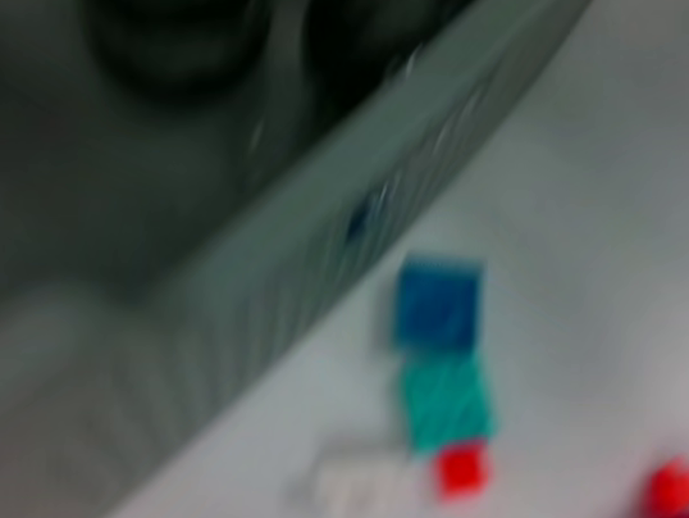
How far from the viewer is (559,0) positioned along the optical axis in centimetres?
17.0

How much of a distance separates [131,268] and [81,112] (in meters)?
0.071

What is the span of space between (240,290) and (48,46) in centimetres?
23.1

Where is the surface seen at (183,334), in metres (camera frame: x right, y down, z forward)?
(-0.035, 0.016, 0.166)

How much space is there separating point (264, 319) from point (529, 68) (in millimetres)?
129

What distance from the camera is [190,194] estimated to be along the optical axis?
0.311m

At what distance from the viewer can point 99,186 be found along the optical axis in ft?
1.010

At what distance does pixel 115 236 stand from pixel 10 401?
21.1 cm

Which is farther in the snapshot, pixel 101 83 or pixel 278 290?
pixel 101 83

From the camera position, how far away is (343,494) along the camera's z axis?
28.7 cm

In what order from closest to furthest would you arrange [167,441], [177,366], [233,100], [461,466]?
[177,366], [167,441], [461,466], [233,100]

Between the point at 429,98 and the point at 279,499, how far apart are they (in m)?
0.179

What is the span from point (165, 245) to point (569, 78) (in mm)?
190

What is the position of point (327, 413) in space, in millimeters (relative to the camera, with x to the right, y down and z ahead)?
(-7, 58, 294)

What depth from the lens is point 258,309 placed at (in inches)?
7.76

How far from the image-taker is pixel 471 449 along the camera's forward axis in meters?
0.288

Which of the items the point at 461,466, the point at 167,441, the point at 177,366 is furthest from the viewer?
the point at 461,466

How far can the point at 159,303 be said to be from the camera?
0.447 ft

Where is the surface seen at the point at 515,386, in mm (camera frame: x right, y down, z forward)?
(66, 50, 306)

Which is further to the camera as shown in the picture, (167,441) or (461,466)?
(461,466)

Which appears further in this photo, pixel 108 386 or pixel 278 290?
pixel 278 290

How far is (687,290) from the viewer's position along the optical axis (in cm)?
32.7

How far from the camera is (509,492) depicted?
29.3cm
